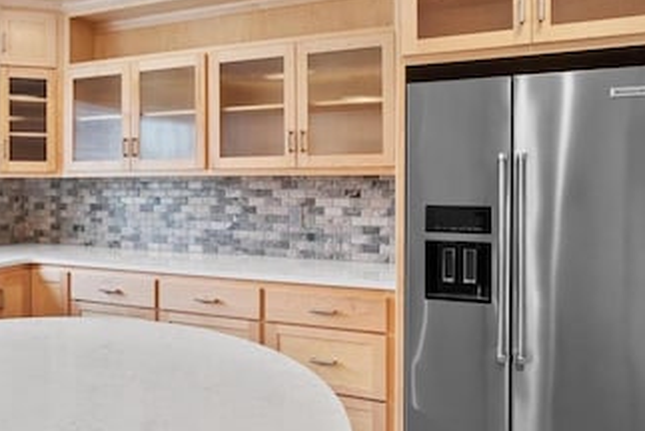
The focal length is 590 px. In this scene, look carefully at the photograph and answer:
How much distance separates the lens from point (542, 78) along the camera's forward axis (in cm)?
235

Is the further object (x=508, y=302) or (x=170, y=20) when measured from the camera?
(x=170, y=20)

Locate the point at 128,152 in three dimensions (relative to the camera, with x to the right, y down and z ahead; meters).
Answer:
(-1.11, -0.36, 3.17)

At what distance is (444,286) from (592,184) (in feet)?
2.10

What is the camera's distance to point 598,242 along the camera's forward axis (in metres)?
2.35

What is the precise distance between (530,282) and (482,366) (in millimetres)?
372

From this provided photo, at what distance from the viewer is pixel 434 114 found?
247cm

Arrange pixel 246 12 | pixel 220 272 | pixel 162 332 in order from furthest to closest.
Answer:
pixel 246 12, pixel 220 272, pixel 162 332

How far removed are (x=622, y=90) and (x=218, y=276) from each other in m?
1.75

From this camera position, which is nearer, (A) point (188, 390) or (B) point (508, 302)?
(A) point (188, 390)

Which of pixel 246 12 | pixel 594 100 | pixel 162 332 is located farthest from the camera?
pixel 246 12

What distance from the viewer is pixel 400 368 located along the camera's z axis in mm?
2556

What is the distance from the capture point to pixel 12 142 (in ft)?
10.4

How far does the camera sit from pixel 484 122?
2.42 m

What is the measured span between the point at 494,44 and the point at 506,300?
991 millimetres

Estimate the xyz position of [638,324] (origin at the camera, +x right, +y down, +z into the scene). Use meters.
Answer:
(1.07, 0.37, 2.34)

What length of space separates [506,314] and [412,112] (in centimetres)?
86

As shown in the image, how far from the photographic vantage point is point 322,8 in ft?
10.5

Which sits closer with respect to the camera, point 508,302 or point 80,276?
point 508,302

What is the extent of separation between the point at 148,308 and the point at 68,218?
123 centimetres

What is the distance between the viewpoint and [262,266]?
2953mm

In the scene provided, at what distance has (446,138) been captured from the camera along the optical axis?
2.47m

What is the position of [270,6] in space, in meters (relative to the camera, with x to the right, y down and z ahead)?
(-0.31, -1.18, 3.28)
